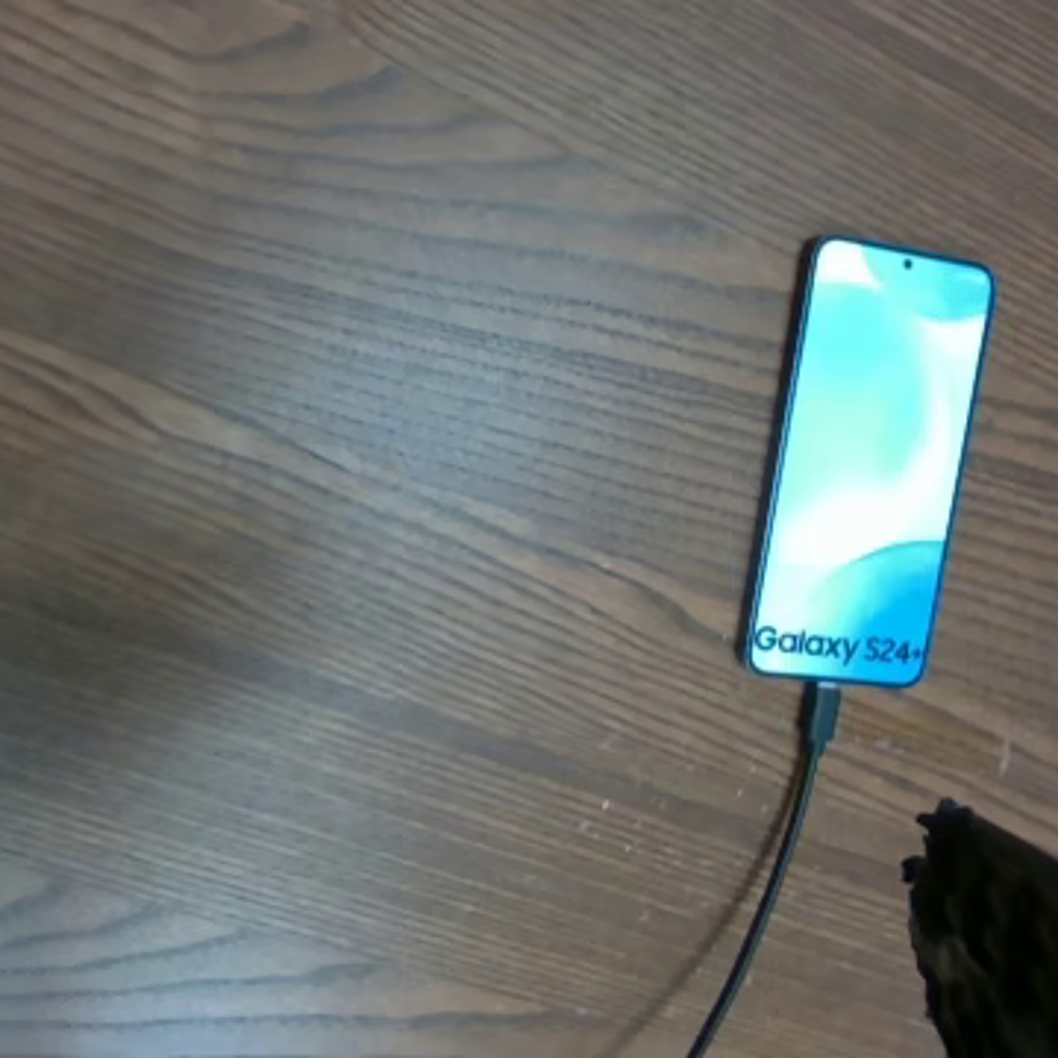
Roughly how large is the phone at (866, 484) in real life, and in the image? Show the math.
Physical size ≈ 15.5 cm
Edge pixels: (834, 679), (905, 250)
Size in pixels = √((905 − 834)² + (679 − 250)²) = 435 px
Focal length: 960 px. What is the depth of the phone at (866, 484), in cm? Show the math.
Distance from the camera = focal length × physical size / size in pixels = 960 × 15.5 / 435 = 34.2 cm
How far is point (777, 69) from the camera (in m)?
0.33
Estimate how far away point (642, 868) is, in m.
0.35
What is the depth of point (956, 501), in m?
0.35
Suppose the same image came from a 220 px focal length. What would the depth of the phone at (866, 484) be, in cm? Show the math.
Distance from the camera = focal length × physical size / size in pixels = 220 × 15.5 / 435 = 7.8 cm
